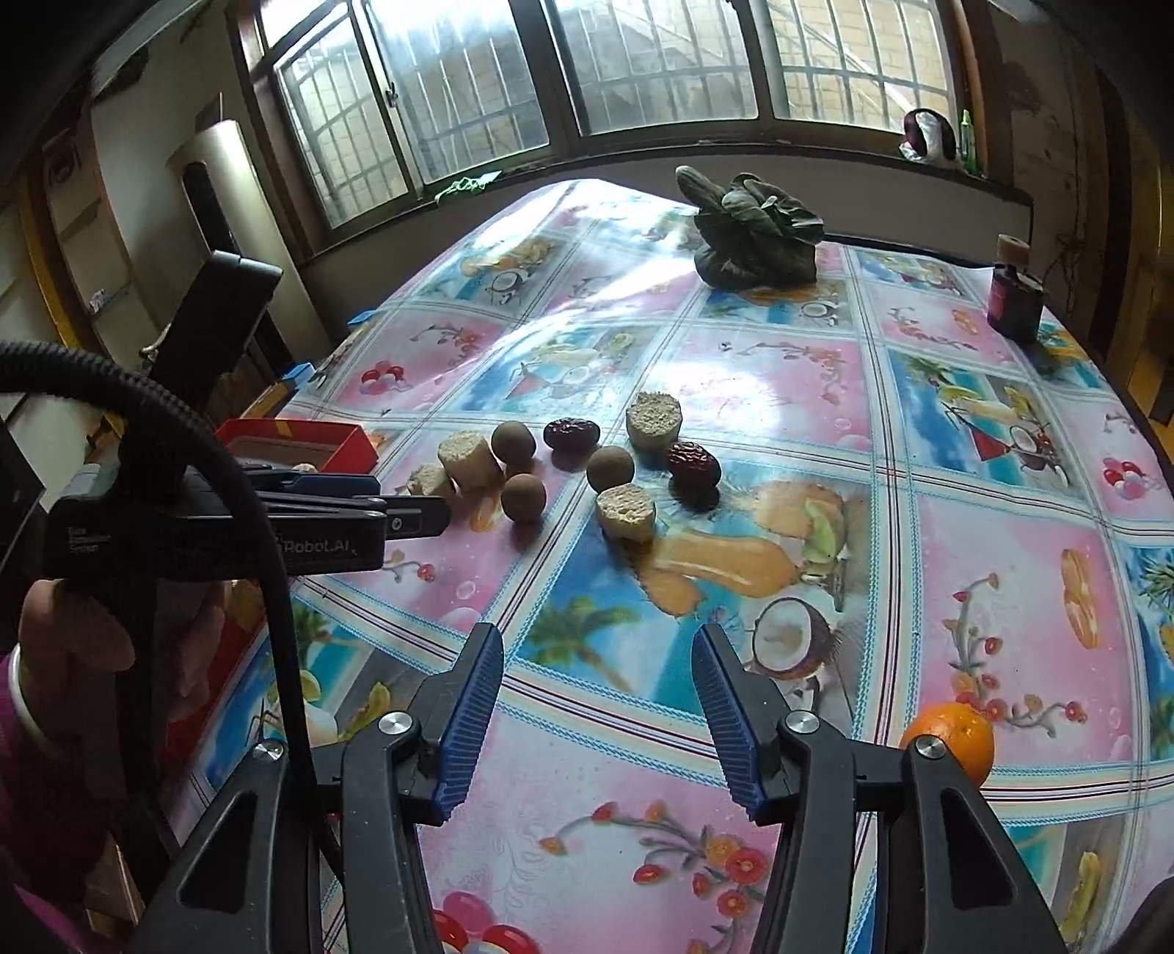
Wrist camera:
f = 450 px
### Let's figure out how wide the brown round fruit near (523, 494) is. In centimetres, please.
Best guess: 2.1 centimetres.

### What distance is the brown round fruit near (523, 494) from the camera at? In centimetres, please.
I'd estimate 20.5 centimetres.

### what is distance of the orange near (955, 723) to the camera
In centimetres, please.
Close to 9.0 centimetres.

